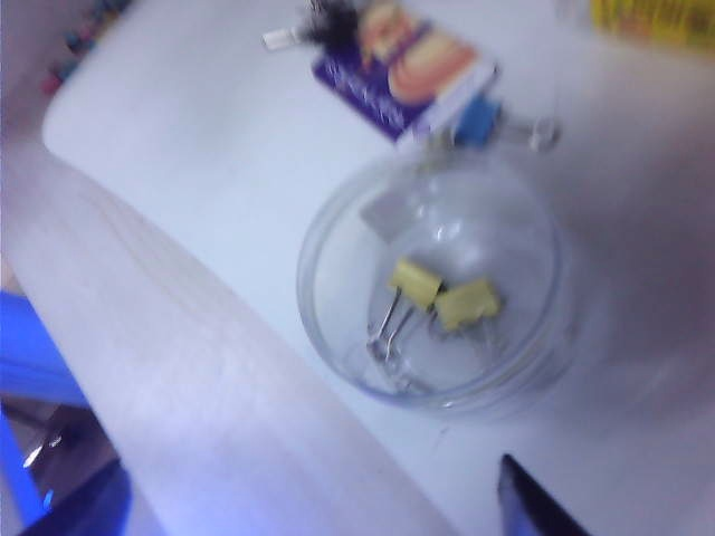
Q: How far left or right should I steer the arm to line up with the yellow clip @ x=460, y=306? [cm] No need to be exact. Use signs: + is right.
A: +5
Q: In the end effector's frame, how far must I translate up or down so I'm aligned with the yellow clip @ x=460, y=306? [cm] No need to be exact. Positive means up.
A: -5
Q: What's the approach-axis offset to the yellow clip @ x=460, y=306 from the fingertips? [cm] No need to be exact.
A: 12
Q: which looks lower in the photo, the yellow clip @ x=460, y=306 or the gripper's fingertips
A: the gripper's fingertips
